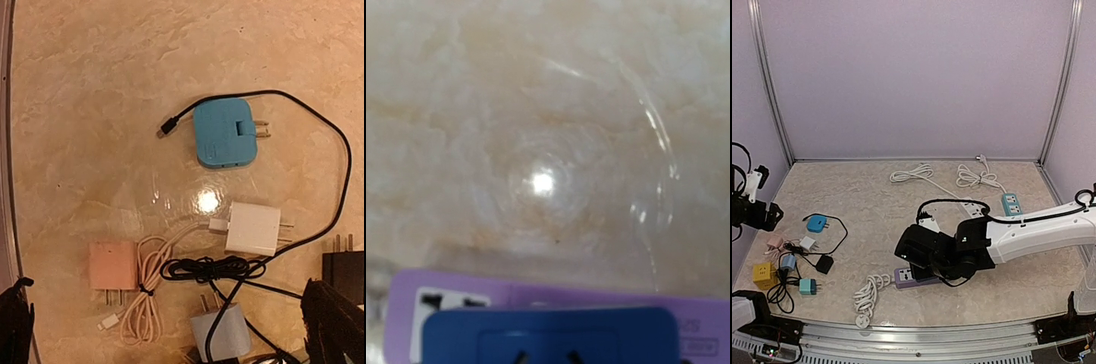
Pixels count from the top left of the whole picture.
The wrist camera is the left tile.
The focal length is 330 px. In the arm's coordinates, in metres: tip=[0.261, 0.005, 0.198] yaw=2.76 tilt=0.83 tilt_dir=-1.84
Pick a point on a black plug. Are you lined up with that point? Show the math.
Black plug: pixel (344, 266)
Spot straight below the gripper: (192, 281)
Error right in the picture ~ 0.132 m
Error up in the picture ~ -0.001 m
Picture right, in the arm's axes = (cos(yaw), sin(yaw)) = (cos(2.76), sin(2.76)) = (-0.928, 0.372)
Picture up, in the arm's axes = (-sin(yaw), cos(yaw)) = (-0.372, -0.928)
Move = error right * picture right + error up * picture up = 0.132 * (-0.928, 0.372) + (-0.001) * (-0.372, -0.928) = (-0.122, 0.050) m
New position = tip + move = (0.261, 0.005) + (-0.122, 0.050) = (0.139, 0.055) m
Distance to move = sqrt((-0.122)**2 + 0.050**2) = 0.132 m
Lined up (within 0.02 m)? 0.132 >= 0.02, so no
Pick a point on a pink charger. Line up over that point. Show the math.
Pink charger: pixel (112, 266)
Spot straight below the gripper: (192, 281)
Error right in the picture ~ -0.066 m
Error up in the picture ~ 0.013 m
Picture right, in the arm's axes = (cos(yaw), sin(yaw)) = (cos(2.76), sin(2.76)) = (-0.928, 0.372)
Picture up, in the arm's axes = (-sin(yaw), cos(yaw)) = (-0.372, -0.928)
Move = error right * picture right + error up * picture up = -0.066 * (-0.928, 0.372) + 0.013 * (-0.372, -0.928) = (0.056, -0.037) m
New position = tip + move = (0.261, 0.005) + (0.056, -0.037) = (0.317, -0.032) m
Distance to move = sqrt(0.056**2 + (-0.037)**2) = 0.067 m
Lined up before moving (within 0.02 m)? 0.067 >= 0.02, so no
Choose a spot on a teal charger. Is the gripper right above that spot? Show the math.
Teal charger: pixel (224, 132)
Spot straight below the gripper: (192, 281)
Error right in the picture ~ 0.036 m
Error up in the picture ~ 0.130 m
Picture right, in the arm's axes = (cos(yaw), sin(yaw)) = (cos(2.76), sin(2.76)) = (-0.928, 0.372)
Picture up, in the arm's axes = (-sin(yaw), cos(yaw)) = (-0.372, -0.928)
Move = error right * picture right + error up * picture up = 0.036 * (-0.928, 0.372) + 0.130 * (-0.372, -0.928) = (-0.082, -0.107) m
New position = tip + move = (0.261, 0.005) + (-0.082, -0.107) = (0.179, -0.102) m
Distance to move = sqrt((-0.082)**2 + (-0.107)**2) = 0.135 m
Lined up (within 0.02 m)? 0.135 >= 0.02, so no
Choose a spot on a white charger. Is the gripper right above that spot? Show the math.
White charger: pixel (252, 229)
Spot straight below the gripper: (192, 281)
Error right in the picture ~ 0.053 m
Error up in the picture ~ 0.040 m
Picture right, in the arm's axes = (cos(yaw), sin(yaw)) = (cos(2.76), sin(2.76)) = (-0.928, 0.372)
Picture up, in the arm's axes = (-sin(yaw), cos(yaw)) = (-0.372, -0.928)
Move = error right * picture right + error up * picture up = 0.053 * (-0.928, 0.372) + 0.040 * (-0.372, -0.928) = (-0.064, -0.017) m
New position = tip + move = (0.261, 0.005) + (-0.064, -0.017) = (0.197, -0.012) m
Distance to move = sqrt((-0.064)**2 + (-0.017)**2) = 0.066 m
Lined up (within 0.02 m)? 0.066 >= 0.02, so no
